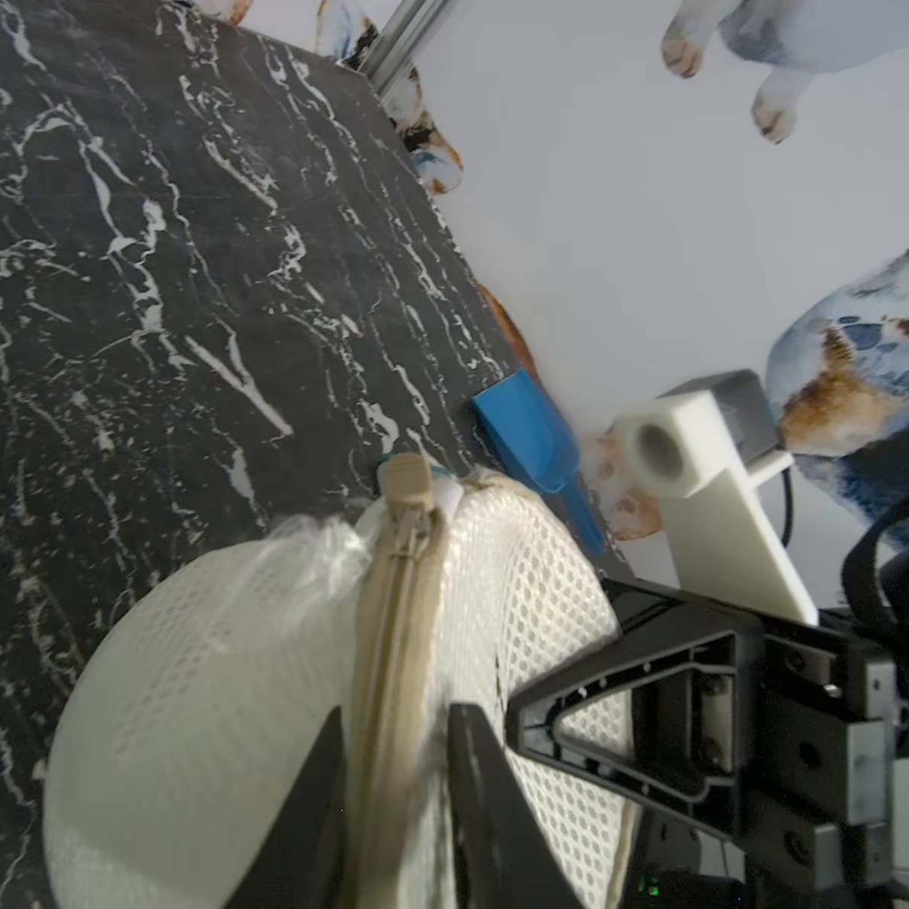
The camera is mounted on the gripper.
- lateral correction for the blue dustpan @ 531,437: right
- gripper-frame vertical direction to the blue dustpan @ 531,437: down
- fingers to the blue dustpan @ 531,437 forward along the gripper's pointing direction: 41 cm
